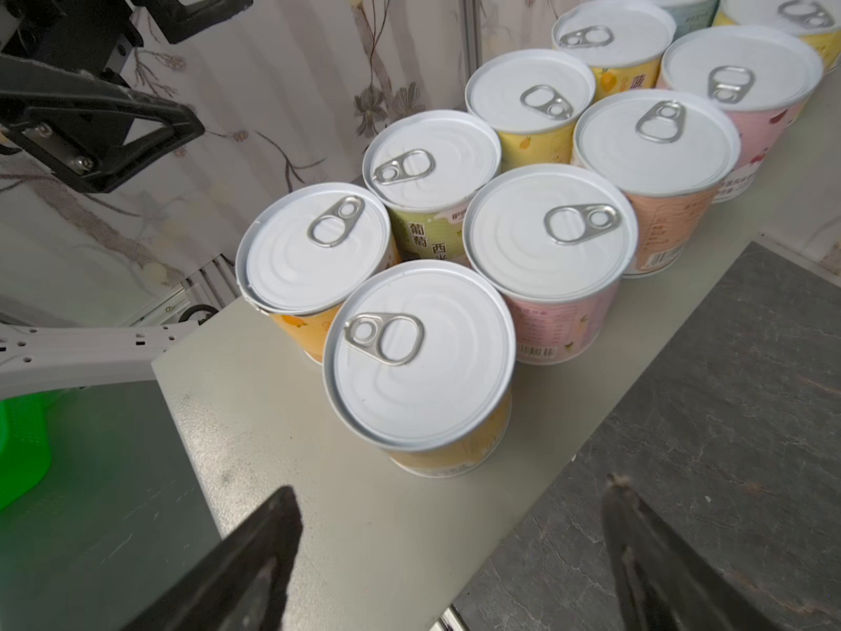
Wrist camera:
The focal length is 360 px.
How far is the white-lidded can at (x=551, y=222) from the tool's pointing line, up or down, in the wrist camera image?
The white-lidded can at (x=551, y=222) is 4.5 cm up.
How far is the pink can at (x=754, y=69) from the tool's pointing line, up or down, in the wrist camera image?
The pink can at (x=754, y=69) is 10.7 cm up.
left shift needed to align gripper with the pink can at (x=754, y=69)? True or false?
False.
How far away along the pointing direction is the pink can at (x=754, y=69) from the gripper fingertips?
Looks like 16.4 cm.
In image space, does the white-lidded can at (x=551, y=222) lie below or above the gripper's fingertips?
In the picture, the white-lidded can at (x=551, y=222) is above the gripper's fingertips.
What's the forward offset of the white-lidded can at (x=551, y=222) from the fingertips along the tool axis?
The white-lidded can at (x=551, y=222) is 10.0 cm ahead.
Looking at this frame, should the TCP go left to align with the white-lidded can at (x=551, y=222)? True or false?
False.
